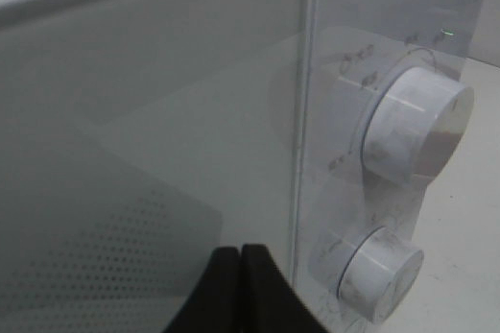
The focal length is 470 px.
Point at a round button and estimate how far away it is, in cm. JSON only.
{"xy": [421, 115], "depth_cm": 15.1}
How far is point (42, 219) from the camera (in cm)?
8.6
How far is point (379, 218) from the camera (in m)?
0.21
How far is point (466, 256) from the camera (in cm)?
37.6
